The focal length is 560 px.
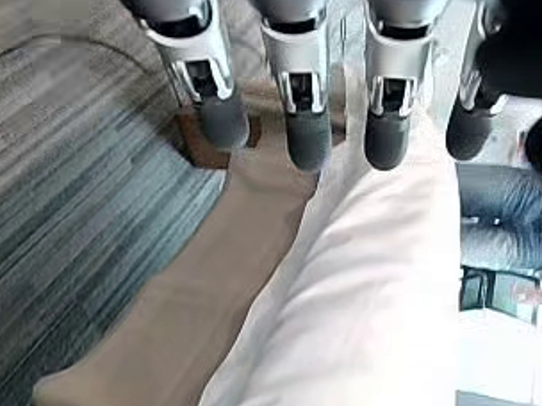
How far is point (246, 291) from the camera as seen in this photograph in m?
0.69

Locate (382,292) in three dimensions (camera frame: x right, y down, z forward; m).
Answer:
(0.127, 0.103, 0.627)

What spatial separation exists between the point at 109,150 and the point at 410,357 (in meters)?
0.63

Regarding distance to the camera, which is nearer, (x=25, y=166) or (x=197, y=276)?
(x=197, y=276)

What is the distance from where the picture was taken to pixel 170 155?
1133 mm

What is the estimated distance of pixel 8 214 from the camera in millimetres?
846

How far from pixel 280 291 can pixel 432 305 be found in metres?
0.19

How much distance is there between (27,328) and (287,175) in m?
0.43

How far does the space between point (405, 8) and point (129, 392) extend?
0.53 meters

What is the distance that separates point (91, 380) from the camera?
0.59 meters

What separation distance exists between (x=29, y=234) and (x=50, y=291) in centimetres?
9.1

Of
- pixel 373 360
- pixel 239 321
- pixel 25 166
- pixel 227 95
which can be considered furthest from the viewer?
pixel 25 166

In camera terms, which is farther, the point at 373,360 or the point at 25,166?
the point at 25,166

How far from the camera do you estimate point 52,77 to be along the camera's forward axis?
914 millimetres

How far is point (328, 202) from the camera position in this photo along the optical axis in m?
0.77

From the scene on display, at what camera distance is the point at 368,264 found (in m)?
0.66

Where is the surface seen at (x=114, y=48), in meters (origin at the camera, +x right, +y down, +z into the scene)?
(-0.239, -0.241, 1.017)

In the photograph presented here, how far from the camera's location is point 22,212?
0.86 metres

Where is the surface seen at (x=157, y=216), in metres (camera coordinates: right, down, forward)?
(-0.202, 0.029, 1.105)

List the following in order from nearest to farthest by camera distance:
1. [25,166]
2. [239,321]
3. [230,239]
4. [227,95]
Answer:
[227,95]
[239,321]
[230,239]
[25,166]

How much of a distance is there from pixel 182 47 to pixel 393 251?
577 mm

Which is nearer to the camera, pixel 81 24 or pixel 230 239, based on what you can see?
pixel 230 239

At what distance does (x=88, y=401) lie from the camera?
0.56 metres
